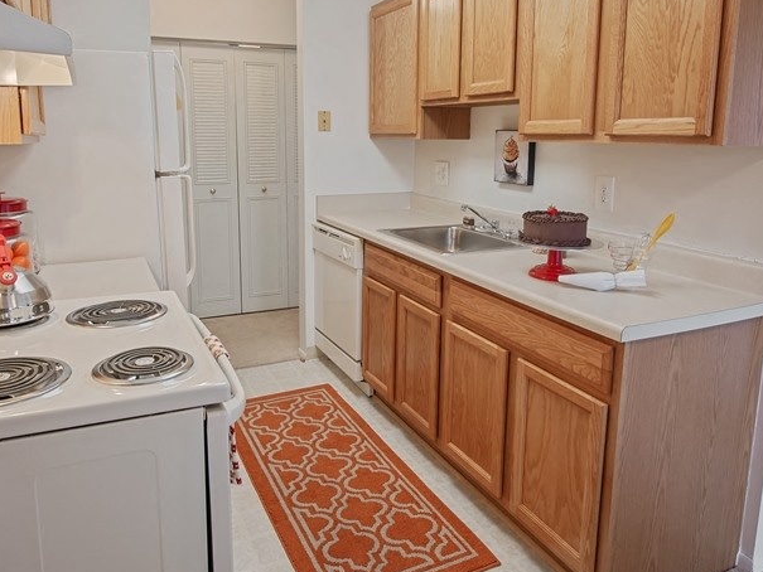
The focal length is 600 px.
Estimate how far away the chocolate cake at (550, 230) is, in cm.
210.2
